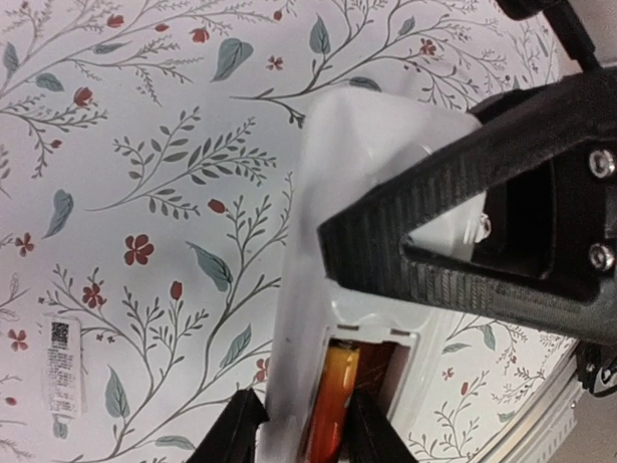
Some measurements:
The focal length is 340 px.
Give me the range from the camera to the remote control at [384, 144]. Give it in mm. A rough figure will do. Write numbers in words. Answer none if you can't see it.
Seventy-two millimetres
Find the orange-red battery and give the pixel. Answer none if you can't see it.
[334, 405]
Where in the image can you see the small white barcode label? Answer none if you can't see it.
[61, 363]
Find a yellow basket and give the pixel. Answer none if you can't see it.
none
